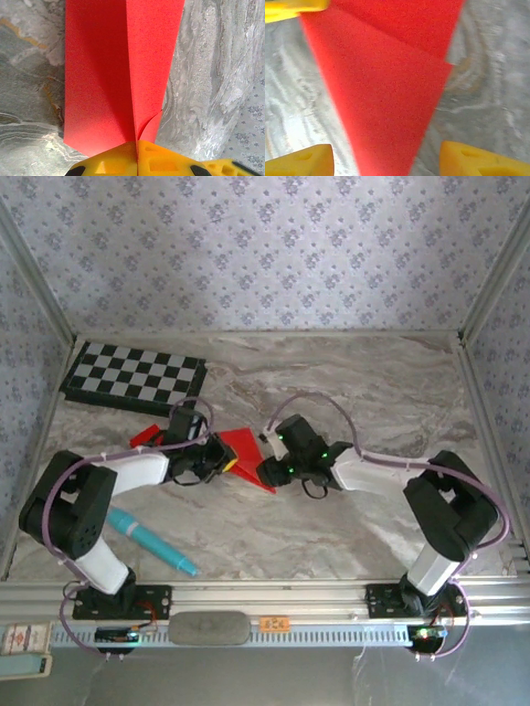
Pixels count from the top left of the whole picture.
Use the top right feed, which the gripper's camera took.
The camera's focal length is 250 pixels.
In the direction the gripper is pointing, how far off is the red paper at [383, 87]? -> about 5.3 centimetres
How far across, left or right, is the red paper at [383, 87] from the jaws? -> left: 0.1 centimetres
